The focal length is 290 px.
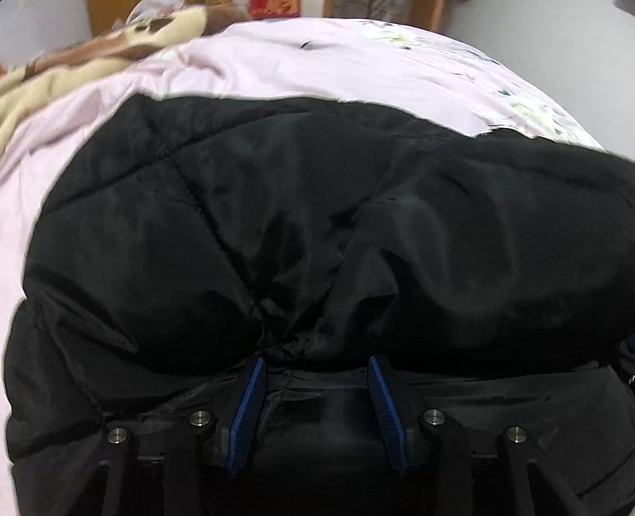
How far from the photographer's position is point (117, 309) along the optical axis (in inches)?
3.74

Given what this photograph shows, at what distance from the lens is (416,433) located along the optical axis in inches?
2.41

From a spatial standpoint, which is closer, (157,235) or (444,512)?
(444,512)

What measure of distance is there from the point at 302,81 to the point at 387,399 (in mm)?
373

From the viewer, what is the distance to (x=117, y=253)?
99 mm

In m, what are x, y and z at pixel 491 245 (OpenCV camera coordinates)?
(0.066, -0.006, 0.094)

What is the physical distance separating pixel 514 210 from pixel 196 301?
5.08 inches

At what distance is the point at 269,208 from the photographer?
11.1 centimetres

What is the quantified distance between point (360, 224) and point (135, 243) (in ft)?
0.30

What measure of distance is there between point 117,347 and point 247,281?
6.6cm

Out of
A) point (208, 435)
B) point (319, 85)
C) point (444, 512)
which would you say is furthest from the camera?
point (319, 85)

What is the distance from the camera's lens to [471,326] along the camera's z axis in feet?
0.30

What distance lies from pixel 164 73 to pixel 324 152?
45.3cm

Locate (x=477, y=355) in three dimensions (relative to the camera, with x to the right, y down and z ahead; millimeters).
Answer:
(64, 37, 97)

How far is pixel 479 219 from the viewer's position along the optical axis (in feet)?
0.32

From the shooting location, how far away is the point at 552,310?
85 millimetres

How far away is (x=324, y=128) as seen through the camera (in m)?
0.12

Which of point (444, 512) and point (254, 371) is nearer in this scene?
point (444, 512)

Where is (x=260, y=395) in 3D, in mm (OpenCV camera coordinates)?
(-20, 48, 91)

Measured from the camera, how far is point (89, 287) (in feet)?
0.31

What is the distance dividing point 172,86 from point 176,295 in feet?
1.25

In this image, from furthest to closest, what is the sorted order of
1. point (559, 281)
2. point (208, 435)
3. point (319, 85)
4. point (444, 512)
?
1. point (319, 85)
2. point (559, 281)
3. point (208, 435)
4. point (444, 512)
